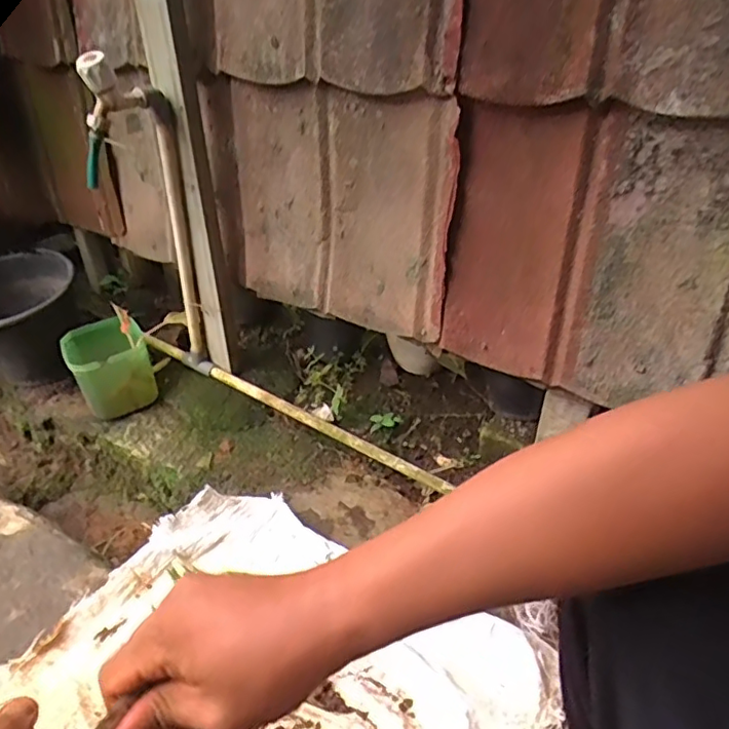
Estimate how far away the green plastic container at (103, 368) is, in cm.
129.3
